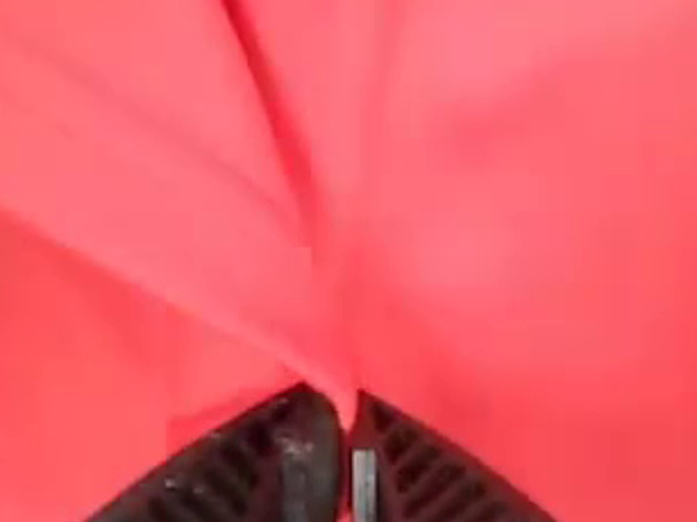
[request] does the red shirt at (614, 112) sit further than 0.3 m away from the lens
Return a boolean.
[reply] false
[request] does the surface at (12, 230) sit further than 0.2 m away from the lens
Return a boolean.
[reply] false
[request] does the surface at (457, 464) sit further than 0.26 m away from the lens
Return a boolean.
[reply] false
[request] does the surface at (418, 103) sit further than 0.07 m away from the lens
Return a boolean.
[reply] true
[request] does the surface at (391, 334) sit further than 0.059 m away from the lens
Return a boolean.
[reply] true
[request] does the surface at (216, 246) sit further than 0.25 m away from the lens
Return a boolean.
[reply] false
